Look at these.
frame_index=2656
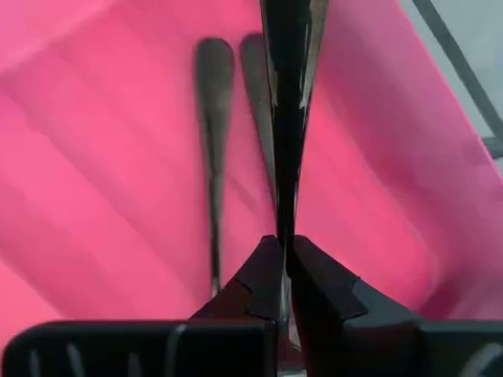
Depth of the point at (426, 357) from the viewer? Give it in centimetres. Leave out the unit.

3.6

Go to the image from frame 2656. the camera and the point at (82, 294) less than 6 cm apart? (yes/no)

No.

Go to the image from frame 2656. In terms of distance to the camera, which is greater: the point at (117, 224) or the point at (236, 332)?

point at (117, 224)

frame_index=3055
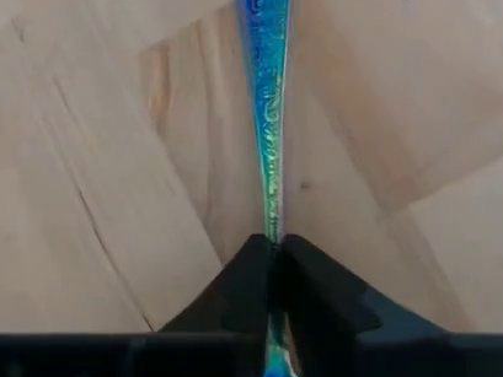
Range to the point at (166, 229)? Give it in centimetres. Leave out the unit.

9.6

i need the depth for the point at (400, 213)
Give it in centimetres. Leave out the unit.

8.9

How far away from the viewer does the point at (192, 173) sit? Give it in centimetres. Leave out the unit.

9.7

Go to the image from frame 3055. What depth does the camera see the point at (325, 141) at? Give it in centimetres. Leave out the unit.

9.3

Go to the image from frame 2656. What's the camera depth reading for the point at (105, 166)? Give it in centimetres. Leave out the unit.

15.5

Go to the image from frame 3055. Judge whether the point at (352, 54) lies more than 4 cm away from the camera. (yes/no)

Yes.

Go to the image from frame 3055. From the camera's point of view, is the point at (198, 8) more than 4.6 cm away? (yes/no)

Yes.

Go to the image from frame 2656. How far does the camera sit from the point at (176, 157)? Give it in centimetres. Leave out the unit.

16.4

